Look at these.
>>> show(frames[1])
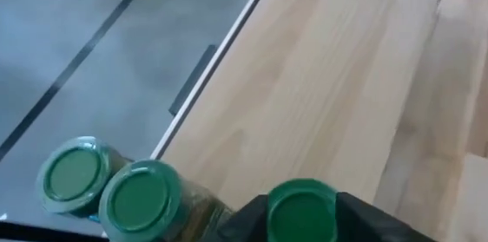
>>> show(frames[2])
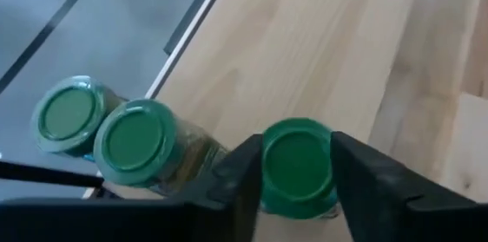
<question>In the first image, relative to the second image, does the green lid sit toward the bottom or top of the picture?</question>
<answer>bottom</answer>
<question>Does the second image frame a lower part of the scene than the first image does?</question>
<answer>yes</answer>
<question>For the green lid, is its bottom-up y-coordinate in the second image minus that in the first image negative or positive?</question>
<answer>positive</answer>
